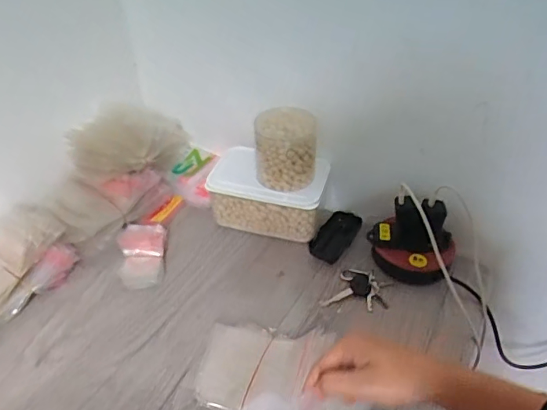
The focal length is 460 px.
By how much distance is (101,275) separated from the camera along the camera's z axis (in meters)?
0.70

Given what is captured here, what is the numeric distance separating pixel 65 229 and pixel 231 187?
0.26m

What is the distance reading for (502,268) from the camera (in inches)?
28.42

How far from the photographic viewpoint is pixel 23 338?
62.6cm

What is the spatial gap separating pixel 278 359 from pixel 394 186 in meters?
0.34

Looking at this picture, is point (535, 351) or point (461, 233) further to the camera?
point (535, 351)

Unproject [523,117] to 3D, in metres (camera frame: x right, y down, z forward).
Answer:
(0.271, -0.095, 0.499)

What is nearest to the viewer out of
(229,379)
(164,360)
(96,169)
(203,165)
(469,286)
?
(229,379)

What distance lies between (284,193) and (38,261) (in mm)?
376

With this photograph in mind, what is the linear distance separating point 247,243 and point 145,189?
208 mm

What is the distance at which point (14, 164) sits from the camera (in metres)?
0.74

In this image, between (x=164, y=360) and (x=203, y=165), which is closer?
(x=164, y=360)

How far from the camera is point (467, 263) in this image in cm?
73.1

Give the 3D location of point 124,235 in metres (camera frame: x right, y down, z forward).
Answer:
(-0.225, 0.047, 0.693)

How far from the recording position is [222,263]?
2.387 ft

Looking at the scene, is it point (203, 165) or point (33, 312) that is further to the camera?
point (203, 165)

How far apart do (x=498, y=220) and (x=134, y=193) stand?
58.1cm

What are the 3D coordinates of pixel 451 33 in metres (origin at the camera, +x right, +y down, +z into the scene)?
(0.153, -0.148, 0.397)

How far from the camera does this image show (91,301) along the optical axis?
67.1 centimetres

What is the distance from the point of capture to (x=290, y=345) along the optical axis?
58.0cm

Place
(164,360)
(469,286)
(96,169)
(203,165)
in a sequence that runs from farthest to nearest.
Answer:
1. (203,165)
2. (96,169)
3. (469,286)
4. (164,360)

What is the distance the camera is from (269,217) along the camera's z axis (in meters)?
0.73

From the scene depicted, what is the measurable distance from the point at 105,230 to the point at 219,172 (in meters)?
0.21
